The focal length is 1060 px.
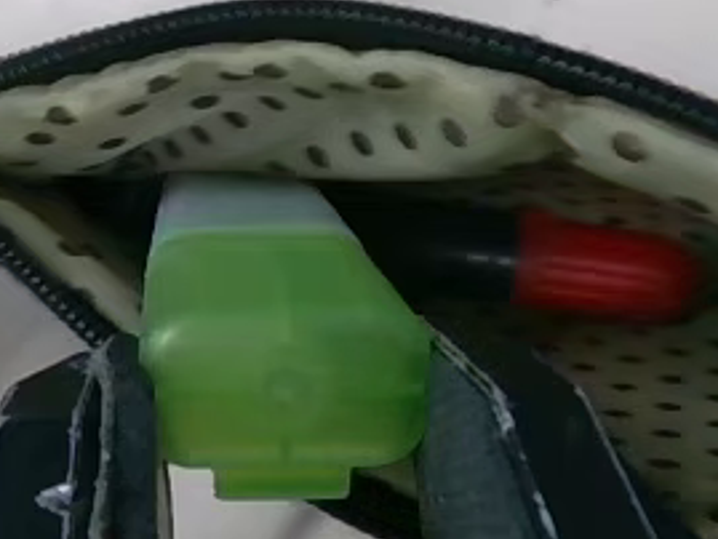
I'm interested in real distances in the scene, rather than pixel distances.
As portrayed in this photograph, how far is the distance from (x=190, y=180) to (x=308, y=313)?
0.03 metres

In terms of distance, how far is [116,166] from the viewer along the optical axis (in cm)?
11.9

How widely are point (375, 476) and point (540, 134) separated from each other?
0.04 meters

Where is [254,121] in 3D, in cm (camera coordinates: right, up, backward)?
(-1.1, 1.6, -11.5)

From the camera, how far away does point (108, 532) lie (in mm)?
66

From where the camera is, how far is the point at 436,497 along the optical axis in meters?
0.09

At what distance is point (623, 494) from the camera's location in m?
0.07

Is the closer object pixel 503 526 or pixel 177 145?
pixel 503 526

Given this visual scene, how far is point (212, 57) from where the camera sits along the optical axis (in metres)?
0.11

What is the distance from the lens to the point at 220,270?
0.323 ft

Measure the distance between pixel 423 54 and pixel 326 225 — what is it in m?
0.02

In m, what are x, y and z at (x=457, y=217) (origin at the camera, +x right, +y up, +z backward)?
(0.011, 0.006, -0.125)

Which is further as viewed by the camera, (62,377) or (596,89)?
(596,89)

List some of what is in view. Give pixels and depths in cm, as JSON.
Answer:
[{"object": "grid pouch", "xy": [703, 334], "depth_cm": 12.4}, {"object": "highlighter", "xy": [281, 329], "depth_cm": 9.1}, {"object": "red marker", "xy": [567, 262], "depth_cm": 12.9}]

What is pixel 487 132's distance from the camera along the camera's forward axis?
0.363ft

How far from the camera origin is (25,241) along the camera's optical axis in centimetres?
11.3

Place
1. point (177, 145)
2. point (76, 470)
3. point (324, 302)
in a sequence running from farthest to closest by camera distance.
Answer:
1. point (177, 145)
2. point (324, 302)
3. point (76, 470)
